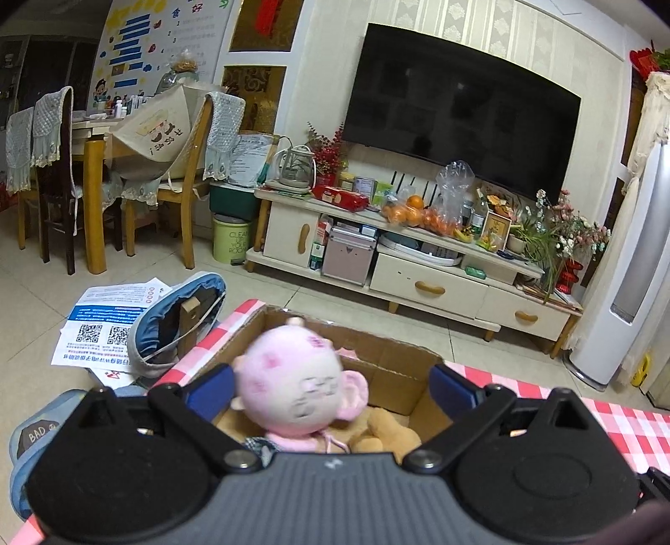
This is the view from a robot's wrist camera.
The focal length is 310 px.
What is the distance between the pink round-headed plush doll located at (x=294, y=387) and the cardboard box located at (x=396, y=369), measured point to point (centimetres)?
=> The distance separating the pink round-headed plush doll located at (x=294, y=387) and the cardboard box located at (x=396, y=369) is roughly 12.7 centimeters.
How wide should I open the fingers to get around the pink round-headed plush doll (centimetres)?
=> The physical width of the pink round-headed plush doll comes out to 9.5 centimeters.
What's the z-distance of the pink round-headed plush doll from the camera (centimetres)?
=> From where the picture was taken, the pink round-headed plush doll is about 23.7 centimeters away.
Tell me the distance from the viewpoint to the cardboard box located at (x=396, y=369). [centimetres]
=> The distance between the camera and the cardboard box located at (x=396, y=369) comes out to 31.8 centimeters.
